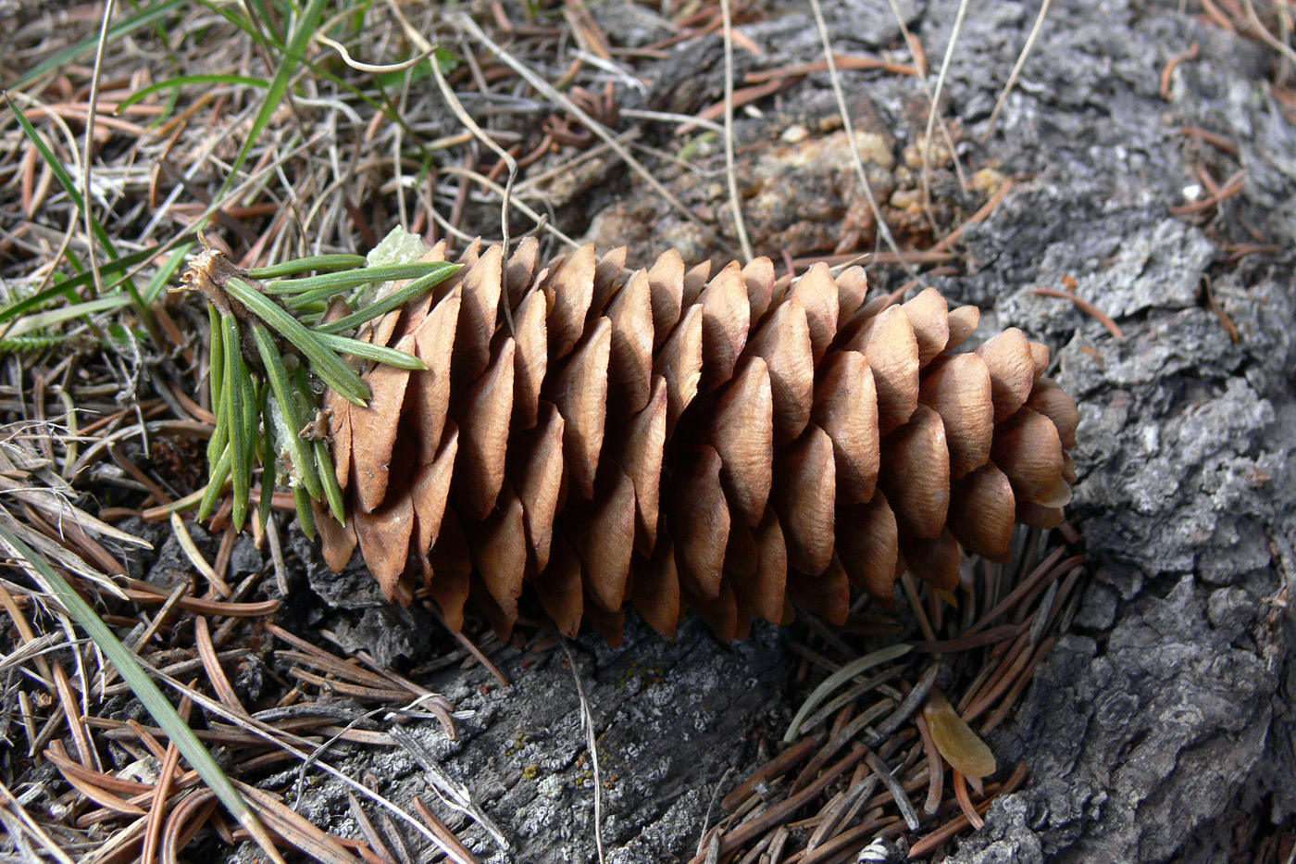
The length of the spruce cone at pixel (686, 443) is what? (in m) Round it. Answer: My estimate is 0.06 m.
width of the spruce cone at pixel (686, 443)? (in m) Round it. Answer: 0.03 m wide.
